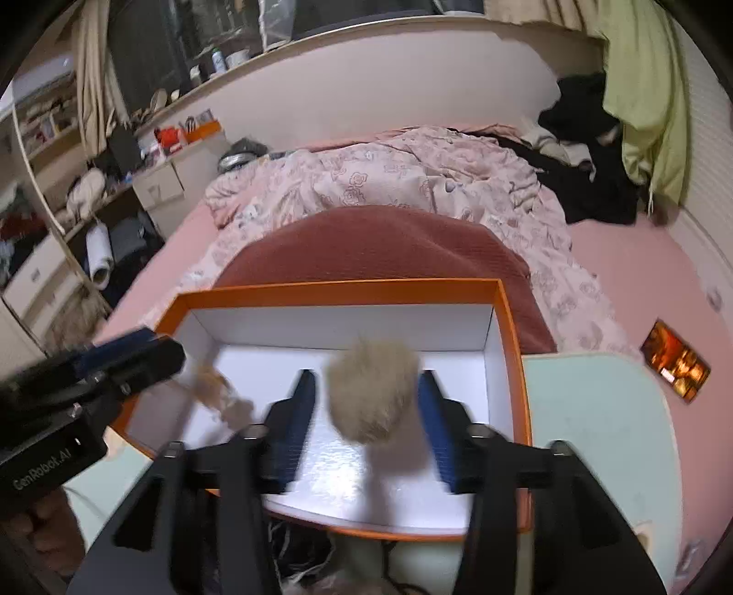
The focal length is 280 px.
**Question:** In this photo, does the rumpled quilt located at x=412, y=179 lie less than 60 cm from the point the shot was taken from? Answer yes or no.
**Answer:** Yes

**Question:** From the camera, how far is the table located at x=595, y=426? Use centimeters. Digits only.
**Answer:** 12.4

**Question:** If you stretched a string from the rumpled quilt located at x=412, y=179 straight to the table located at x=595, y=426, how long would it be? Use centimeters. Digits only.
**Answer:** 35.5

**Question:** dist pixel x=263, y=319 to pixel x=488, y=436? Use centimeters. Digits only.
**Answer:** 17.1

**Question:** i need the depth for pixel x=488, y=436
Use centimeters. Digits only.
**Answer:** 7.4

